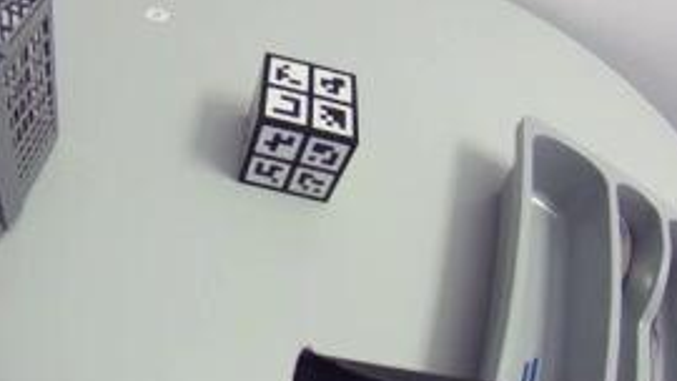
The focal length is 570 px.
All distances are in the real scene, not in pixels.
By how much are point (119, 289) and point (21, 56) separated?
13.5cm

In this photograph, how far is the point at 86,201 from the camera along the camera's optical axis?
0.31 meters

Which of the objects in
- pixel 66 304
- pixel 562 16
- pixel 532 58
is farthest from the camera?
pixel 562 16

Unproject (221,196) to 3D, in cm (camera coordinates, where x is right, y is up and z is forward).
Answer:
(-7.2, -0.4, 34.6)

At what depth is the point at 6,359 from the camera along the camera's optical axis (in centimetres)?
24.2

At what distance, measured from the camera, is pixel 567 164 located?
41.6cm

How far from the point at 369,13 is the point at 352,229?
0.808 ft

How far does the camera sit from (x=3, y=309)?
25.6 centimetres

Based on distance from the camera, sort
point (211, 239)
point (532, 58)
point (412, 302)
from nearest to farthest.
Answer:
point (211, 239) → point (412, 302) → point (532, 58)

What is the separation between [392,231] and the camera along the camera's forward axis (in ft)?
1.24

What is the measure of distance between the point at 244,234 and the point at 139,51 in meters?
0.17

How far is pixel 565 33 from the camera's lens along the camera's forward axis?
0.69 meters

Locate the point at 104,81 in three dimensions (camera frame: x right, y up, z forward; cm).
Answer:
(-16.1, 7.9, 37.1)

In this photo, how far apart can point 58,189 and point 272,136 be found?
13.1cm

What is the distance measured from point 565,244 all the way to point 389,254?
16.0cm

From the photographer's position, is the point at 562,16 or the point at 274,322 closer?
the point at 274,322

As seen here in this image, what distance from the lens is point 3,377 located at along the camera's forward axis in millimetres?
237

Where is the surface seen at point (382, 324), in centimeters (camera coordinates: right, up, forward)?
(2.9, -7.8, 33.4)

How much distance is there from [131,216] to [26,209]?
0.06m

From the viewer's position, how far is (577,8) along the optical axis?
660mm

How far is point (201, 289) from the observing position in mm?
305

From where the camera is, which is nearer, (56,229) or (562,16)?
(56,229)
